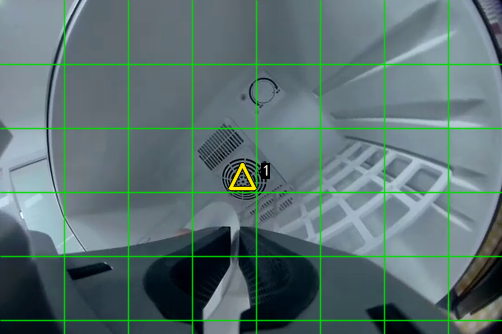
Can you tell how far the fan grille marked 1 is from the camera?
The camera is 9.6 inches from the fan grille marked 1.
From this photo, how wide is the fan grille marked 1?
Somewhere near 3.3 inches.
